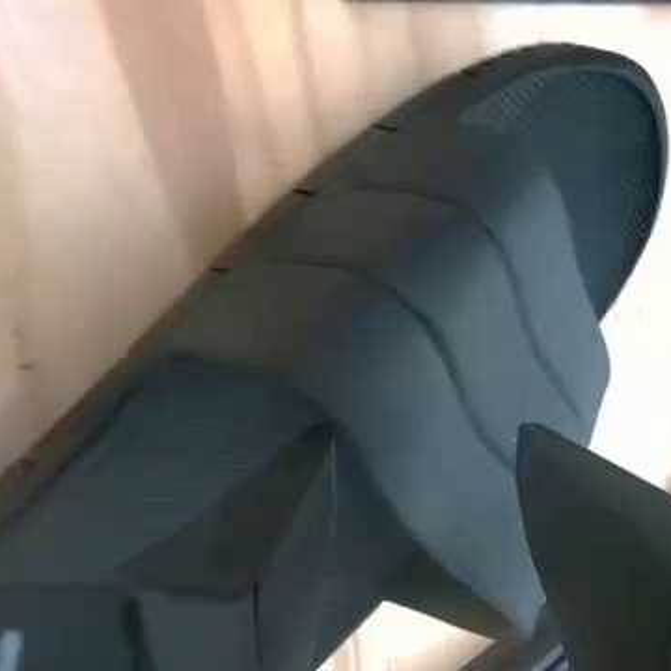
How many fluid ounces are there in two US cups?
16 fluid ounces
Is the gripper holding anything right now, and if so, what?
It doesn't appear to be holding anything yet, as its fingers are spread apart near the sandal's strap.
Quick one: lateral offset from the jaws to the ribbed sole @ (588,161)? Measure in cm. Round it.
6 cm right.
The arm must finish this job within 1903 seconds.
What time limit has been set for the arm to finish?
The time limit is 1903 seconds.
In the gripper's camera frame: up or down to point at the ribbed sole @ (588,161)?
Up.
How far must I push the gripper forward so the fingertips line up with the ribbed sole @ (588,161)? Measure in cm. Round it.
11 cm.
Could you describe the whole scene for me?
A dark grey slide sandal with a wide, grooved strap and a textured footbed lies on a pale wooden surface. Dark gripper fingers reach in from the bottom of the view, and bright light washes out part of the surface on the right.
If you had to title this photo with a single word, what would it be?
Sandal
